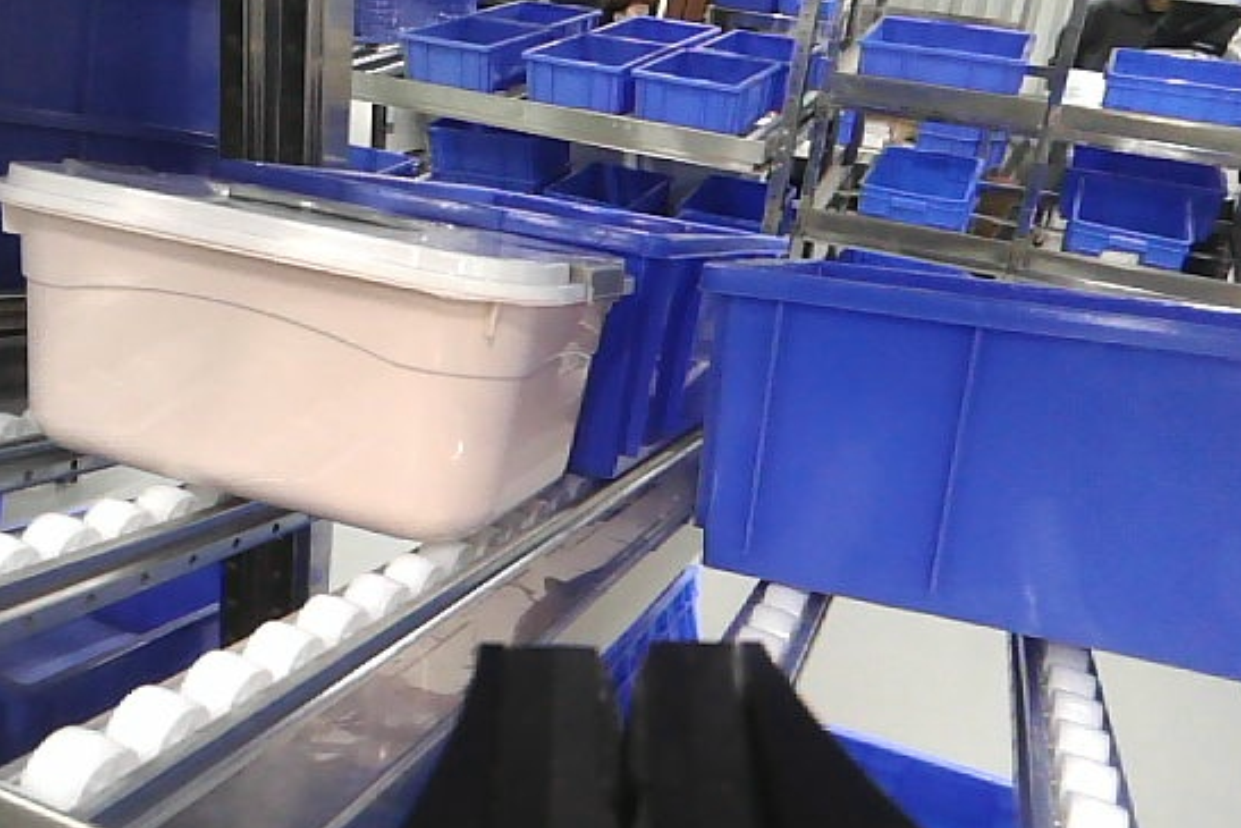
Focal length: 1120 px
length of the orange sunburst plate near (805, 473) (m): Not in view.
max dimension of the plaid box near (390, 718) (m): No plaid box visible.
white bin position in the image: (307, 373)
